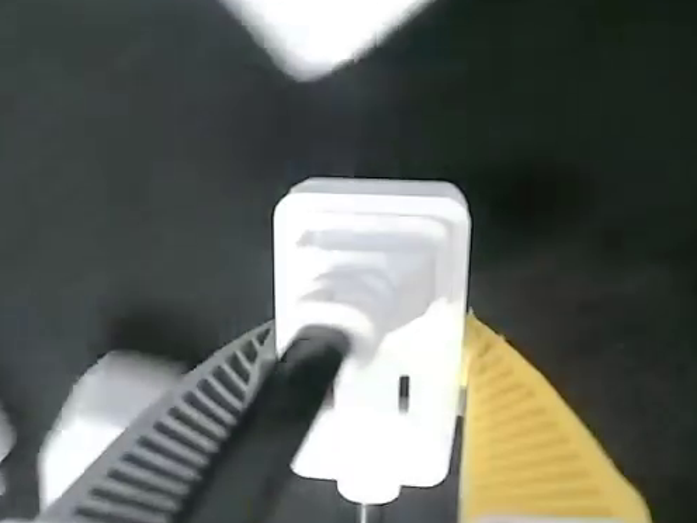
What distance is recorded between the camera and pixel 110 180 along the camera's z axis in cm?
13.9

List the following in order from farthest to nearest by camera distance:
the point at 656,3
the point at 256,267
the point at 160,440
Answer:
the point at 256,267
the point at 656,3
the point at 160,440

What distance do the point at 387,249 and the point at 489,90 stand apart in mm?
42

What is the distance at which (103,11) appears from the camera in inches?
4.88

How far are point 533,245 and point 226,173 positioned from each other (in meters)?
0.07

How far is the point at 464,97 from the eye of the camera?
0.13 meters

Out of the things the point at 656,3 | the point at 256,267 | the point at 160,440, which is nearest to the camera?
the point at 160,440

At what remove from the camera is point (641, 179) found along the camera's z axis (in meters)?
0.14

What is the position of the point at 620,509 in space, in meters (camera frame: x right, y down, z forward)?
(0.034, 0.031, 0.081)

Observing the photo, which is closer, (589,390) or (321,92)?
(321,92)

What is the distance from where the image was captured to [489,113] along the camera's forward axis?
0.13 meters

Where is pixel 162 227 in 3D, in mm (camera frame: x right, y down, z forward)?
(-42, -8, 144)

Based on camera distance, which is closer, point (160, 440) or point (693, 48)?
point (160, 440)

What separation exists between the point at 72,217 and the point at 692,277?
0.14 meters

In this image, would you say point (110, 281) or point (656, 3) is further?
point (110, 281)

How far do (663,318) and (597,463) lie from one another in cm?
7.3

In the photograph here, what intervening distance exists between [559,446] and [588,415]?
0.07m

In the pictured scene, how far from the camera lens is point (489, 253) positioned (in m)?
0.14

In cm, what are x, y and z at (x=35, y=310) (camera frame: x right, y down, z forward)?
(-7.5, 1.2, 15.4)

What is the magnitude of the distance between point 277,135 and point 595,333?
3.41 inches

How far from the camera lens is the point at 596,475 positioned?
87 mm

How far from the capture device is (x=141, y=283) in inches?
5.90

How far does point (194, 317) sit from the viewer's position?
15.3 cm
